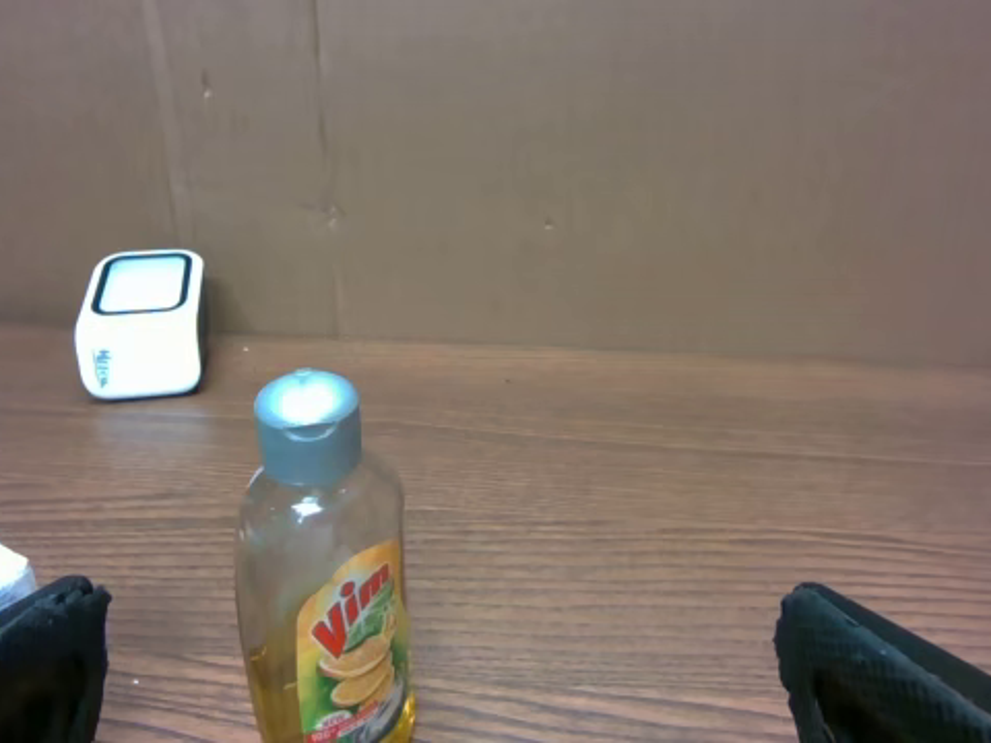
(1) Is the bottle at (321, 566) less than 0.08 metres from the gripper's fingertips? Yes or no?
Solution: No
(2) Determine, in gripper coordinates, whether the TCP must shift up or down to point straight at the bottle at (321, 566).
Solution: Down
